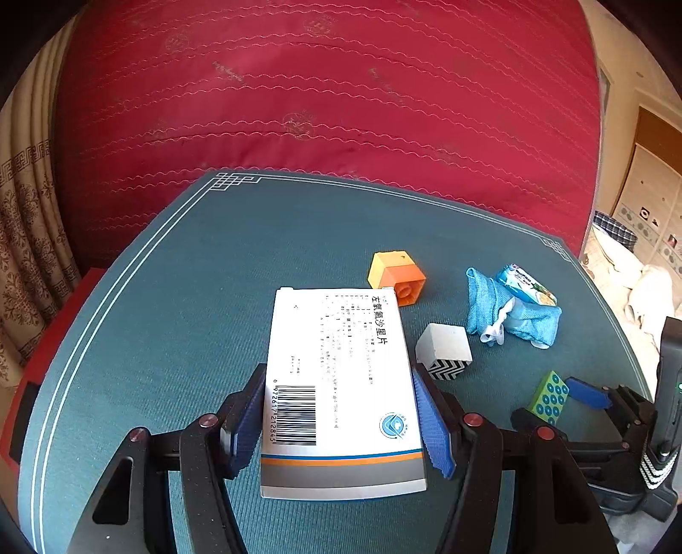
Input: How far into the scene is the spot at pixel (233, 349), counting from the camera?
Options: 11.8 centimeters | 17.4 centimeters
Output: 17.4 centimeters
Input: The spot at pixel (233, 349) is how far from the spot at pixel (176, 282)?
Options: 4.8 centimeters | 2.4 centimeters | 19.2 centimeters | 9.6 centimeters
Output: 9.6 centimeters
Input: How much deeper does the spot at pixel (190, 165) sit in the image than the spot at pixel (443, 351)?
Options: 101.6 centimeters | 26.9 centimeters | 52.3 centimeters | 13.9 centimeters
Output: 26.9 centimeters
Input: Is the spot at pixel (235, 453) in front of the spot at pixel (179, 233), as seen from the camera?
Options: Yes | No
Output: Yes
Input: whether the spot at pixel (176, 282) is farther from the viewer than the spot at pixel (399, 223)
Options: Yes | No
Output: No
